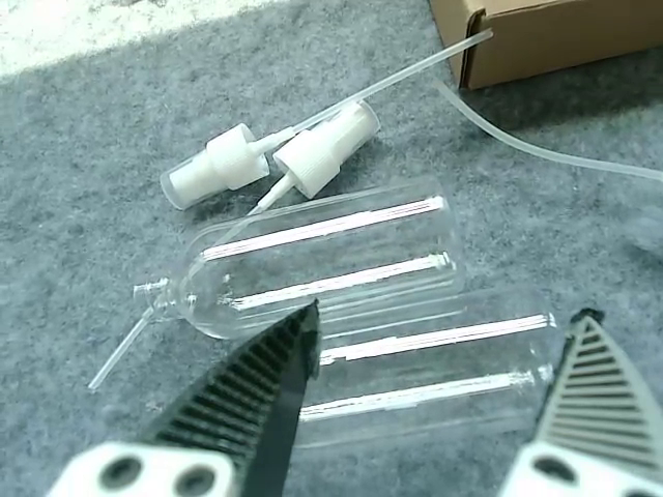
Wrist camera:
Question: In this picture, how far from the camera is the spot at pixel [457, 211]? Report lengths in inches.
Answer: 7.2 in

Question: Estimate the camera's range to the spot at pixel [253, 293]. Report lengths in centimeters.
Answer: 18.4 cm

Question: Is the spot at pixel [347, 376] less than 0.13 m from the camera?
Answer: no

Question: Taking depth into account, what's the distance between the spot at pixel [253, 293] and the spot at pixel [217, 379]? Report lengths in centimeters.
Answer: 8.8 cm

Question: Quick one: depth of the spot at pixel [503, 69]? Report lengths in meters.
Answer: 0.185 m

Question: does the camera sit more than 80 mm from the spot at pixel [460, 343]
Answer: yes

